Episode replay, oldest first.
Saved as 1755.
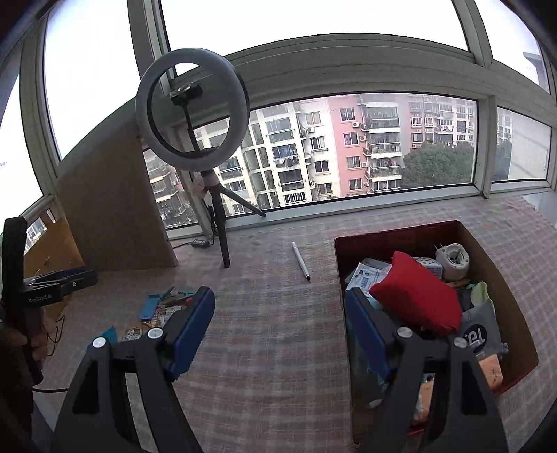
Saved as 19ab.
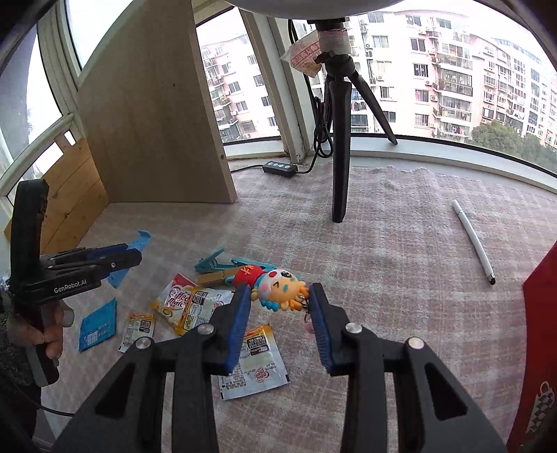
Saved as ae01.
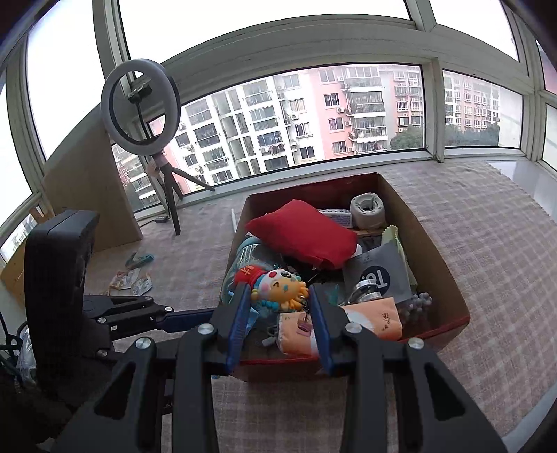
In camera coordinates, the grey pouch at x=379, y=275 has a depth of 0.22 meters.
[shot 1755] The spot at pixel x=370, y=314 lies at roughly 0.09 meters from the camera.
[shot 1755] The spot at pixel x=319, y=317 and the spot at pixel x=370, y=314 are 0.26 meters apart.
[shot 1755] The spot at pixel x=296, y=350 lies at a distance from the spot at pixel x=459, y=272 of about 0.28 meters.
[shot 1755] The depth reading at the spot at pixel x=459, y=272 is 0.24 meters.
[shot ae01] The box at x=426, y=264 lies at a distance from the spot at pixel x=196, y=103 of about 0.64 meters.
